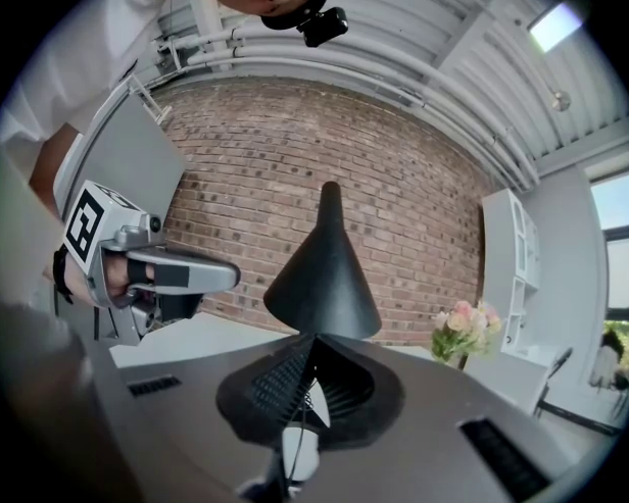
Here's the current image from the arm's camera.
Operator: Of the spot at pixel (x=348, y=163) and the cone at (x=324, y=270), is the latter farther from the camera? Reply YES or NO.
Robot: NO
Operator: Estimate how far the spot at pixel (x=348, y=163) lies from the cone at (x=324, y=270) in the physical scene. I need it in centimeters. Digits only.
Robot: 85.8
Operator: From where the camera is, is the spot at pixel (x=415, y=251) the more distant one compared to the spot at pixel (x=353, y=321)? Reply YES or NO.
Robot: YES
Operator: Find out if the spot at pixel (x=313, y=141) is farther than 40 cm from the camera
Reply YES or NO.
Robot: YES
